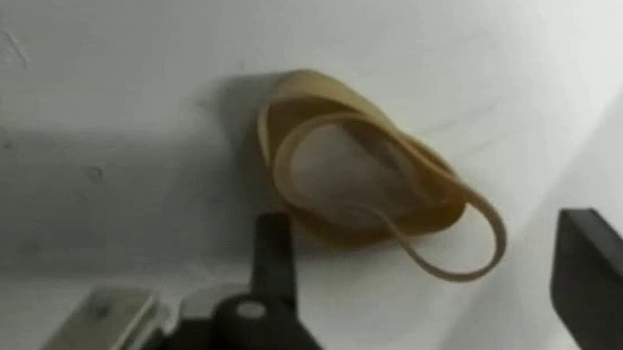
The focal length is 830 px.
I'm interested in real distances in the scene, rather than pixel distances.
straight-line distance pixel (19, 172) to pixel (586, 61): 131 mm.
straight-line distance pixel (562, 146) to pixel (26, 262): 129 mm.
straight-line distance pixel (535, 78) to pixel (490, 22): 17 mm.
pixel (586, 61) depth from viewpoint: 188 mm.
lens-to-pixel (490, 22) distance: 185 mm.
